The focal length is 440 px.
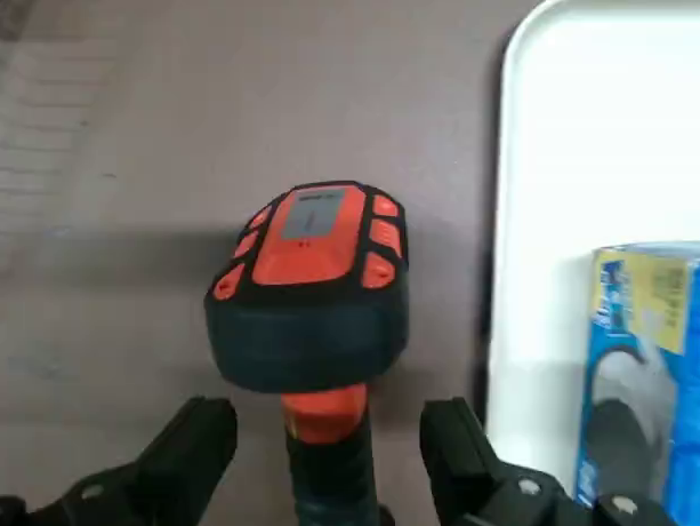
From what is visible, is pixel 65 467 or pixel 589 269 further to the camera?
pixel 65 467

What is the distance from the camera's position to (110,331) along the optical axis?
23.3 cm

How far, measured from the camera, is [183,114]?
219 mm

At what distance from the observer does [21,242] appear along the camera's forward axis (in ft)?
0.767

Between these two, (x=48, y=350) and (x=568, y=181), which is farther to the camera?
(x=48, y=350)

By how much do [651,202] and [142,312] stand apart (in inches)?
9.97

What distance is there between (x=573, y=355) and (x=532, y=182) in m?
0.085

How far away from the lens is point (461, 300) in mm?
212

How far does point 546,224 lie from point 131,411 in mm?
232

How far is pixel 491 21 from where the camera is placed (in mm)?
199

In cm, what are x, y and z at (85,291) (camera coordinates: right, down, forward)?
(-13.9, 1.5, 23.2)

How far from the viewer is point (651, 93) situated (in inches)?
7.64

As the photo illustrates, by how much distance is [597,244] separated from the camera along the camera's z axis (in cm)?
20.2

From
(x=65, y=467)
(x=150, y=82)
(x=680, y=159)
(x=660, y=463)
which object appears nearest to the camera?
(x=660, y=463)

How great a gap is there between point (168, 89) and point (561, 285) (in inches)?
8.34

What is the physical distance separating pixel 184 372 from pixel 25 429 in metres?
0.100

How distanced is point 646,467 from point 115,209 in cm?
26.4

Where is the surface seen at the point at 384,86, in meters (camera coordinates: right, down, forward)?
(0.016, -0.083, 0.207)

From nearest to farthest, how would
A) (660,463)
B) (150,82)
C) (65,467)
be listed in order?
(660,463) → (150,82) → (65,467)

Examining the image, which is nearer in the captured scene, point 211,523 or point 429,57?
point 429,57

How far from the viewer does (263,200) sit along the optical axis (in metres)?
0.218

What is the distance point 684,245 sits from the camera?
18.4cm

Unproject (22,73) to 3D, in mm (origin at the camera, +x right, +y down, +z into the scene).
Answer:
(-165, -95, 226)
